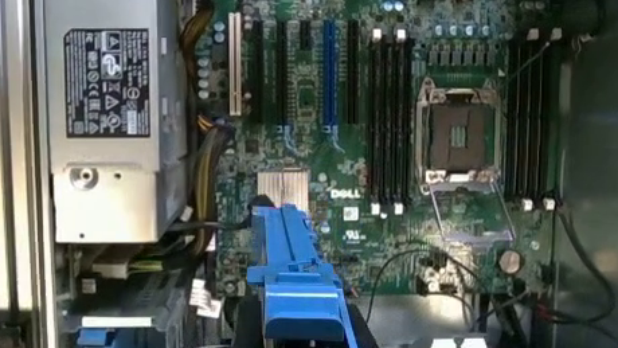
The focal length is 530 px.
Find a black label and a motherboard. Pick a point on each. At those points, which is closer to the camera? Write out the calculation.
Black label: pixel (106, 78), depth ≈ 31.4 cm
Motherboard: pixel (387, 92), depth ≈ 46.4 cm
Compare the depths: 31.4 < 46.4
Closer to the camera: black label
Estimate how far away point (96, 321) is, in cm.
33.8
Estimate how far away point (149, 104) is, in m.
0.316
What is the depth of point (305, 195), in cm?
46.4
